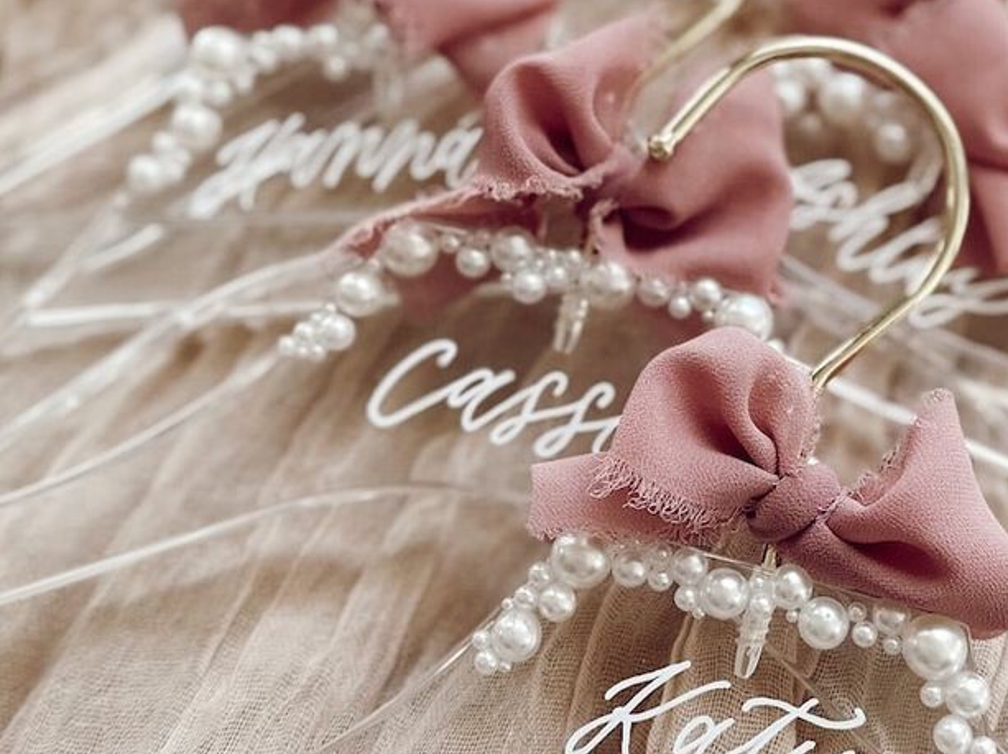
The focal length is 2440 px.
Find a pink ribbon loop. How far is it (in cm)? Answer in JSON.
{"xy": [788, 500], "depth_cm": 47.8}
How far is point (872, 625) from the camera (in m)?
0.487
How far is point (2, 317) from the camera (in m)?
0.586
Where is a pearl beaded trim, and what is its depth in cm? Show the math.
Position in the image: (753, 623)
Endpoints: (536, 562), (987, 705)
Apparent size = √((987 − 536)² + (705 − 562)²) = 473 px
Real size ≈ 9.4 cm
Distance from the camera = focal length × real size / apparent size = 2440 × 9.4 / 473 = 48.5 cm
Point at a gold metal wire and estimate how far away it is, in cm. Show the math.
Position in the image: (890, 81)
Endpoints: (758, 48), (941, 276)
Apparent size = √((941 − 758)² + (276 − 48)²) = 292 px
Real size ≈ 6.4 cm
Distance from the camera = focal length × real size / apparent size = 2440 × 6.4 / 292 = 53.5 cm
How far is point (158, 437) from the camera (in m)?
0.550
